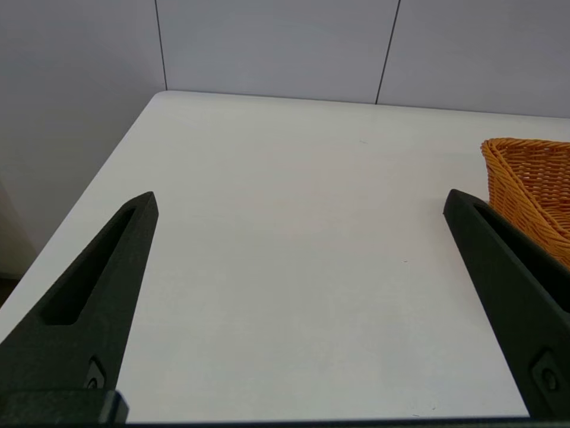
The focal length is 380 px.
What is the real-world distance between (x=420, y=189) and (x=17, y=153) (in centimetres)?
69.1

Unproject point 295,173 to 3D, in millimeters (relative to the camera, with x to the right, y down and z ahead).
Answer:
(12, -47, 451)

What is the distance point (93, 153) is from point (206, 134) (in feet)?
0.992

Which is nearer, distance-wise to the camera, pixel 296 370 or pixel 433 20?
pixel 296 370

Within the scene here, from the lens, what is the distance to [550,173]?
44.1cm

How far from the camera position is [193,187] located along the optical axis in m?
0.415

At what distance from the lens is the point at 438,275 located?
34.5 cm

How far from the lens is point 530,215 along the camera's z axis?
1.058ft

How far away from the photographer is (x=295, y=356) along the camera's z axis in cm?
27.2

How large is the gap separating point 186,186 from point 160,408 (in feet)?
0.777

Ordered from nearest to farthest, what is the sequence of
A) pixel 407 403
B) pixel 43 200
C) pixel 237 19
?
pixel 407 403
pixel 237 19
pixel 43 200

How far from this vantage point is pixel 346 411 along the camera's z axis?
0.802ft

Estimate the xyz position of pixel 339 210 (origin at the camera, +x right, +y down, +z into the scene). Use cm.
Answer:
(5.7, -0.3, 40.6)

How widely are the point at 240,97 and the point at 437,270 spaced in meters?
0.406

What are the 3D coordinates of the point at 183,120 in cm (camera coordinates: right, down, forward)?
(-14.0, -12.8, 52.8)

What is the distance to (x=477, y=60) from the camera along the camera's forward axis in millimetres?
583

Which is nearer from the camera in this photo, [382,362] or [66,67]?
[382,362]

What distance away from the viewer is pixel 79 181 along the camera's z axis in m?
0.724

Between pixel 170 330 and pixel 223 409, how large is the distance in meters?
0.072

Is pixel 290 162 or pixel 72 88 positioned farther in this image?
pixel 72 88

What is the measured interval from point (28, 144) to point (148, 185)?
416mm

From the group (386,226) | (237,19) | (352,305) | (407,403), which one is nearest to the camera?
(407,403)

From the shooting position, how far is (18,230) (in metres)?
0.813
